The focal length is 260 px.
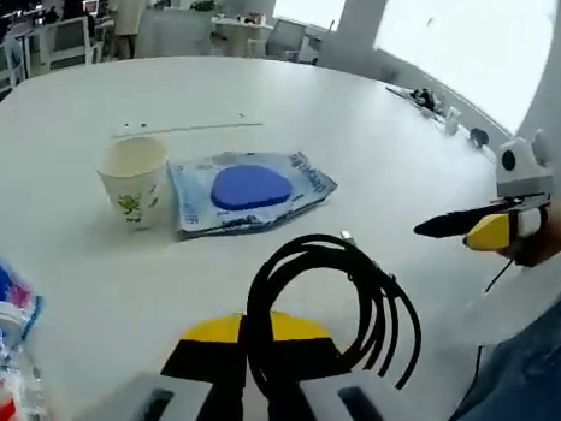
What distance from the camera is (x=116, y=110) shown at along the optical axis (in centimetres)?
41.2

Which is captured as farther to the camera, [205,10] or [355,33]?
[205,10]

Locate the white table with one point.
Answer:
[224,84]

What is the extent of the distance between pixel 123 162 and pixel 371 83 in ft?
4.32

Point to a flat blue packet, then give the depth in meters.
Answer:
(252,190), 0.318 meters

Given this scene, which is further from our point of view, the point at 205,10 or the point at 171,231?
the point at 205,10

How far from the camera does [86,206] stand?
0.24 metres

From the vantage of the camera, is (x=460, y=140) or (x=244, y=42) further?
(x=244, y=42)

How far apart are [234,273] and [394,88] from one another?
60.41 inches

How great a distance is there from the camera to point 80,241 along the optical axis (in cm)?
21.2

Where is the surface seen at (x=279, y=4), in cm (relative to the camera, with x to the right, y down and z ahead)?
(8.6, -355.1, 333.1)

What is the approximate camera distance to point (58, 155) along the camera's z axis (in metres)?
0.28

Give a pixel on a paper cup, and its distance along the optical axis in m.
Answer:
(134,181), 0.196 m

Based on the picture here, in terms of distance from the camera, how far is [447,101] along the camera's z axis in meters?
1.76

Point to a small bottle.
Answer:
(13, 379)

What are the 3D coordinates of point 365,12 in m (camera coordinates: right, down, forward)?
(1.037, -2.221, 2.126)

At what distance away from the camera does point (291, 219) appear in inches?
12.54

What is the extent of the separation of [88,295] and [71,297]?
0.064ft

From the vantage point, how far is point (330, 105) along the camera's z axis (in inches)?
26.99

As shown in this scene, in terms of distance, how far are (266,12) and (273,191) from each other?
4.96m

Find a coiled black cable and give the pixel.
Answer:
(344,289)

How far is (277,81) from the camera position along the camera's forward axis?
73.9 cm

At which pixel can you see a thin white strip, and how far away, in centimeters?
(188, 129), 41.4 centimeters
